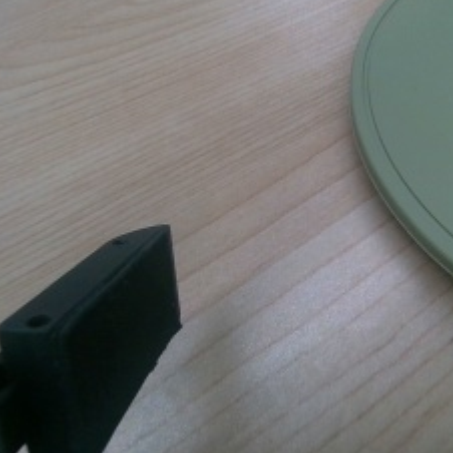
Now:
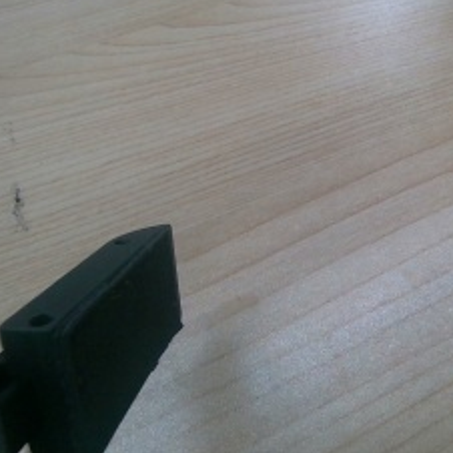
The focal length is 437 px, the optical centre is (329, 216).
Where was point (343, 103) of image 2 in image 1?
[115, 179]
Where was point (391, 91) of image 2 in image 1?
[171, 155]
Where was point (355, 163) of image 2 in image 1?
hidden
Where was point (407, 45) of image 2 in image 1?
[193, 93]
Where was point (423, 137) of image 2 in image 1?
[204, 209]
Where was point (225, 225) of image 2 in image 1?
out of view
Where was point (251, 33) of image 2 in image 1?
[12, 103]
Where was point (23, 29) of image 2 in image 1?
out of view
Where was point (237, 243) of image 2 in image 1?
out of view
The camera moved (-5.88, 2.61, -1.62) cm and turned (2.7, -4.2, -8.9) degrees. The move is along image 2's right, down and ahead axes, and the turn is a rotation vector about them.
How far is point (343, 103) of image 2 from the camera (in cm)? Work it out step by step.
Same point in image 1: (115, 179)
Lens distortion: small
With the camera's turn undone = (115, 179) rotated by (-2.7, 4.2, 8.9) degrees = (160, 171)
Parallax in x = 160 - 343 = -183 px
Pixels from centre = 160 - 329 = -169 px
Depth = (focal length * move right - pixels from centre * move ahead) / parallax = (437 * (-5.88) - (-169) * (-1.62)) / (-183) = (-2569.56 - 273.78) / (-183) = -2843.34 / (-183) = 15.5 cm
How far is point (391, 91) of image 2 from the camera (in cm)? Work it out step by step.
Same point in image 1: (171, 155)
Lens distortion: small
With the camera's turn undone = (171, 155) rotated by (-2.7, 4.2, 8.9) degrees = (216, 156)
Parallax in x = 216 - 391 = -175 px
Pixels from centre = 216 - 329 = -113 px
Depth = (focal length * move right - pixels from centre * move ahead) / parallax = (437 * (-5.88) - (-113) * (-1.62)) / (-175) = (-2569.56 - 183.06) / (-175) = -2752.62 / (-175) = 15.7 cm
